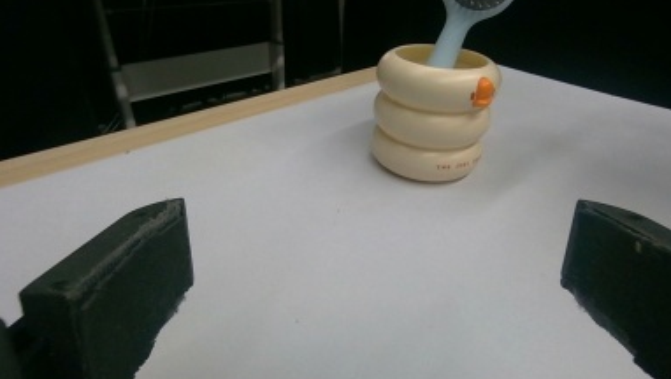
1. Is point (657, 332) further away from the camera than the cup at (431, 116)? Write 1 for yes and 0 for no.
0
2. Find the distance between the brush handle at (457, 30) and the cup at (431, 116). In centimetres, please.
approx. 8.7 centimetres
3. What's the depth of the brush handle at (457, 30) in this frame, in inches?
approx. 12.7 inches
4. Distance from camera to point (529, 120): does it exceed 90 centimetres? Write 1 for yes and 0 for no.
0
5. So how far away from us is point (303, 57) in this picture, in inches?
approx. 88.8 inches
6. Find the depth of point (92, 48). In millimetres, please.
approx. 1366 millimetres
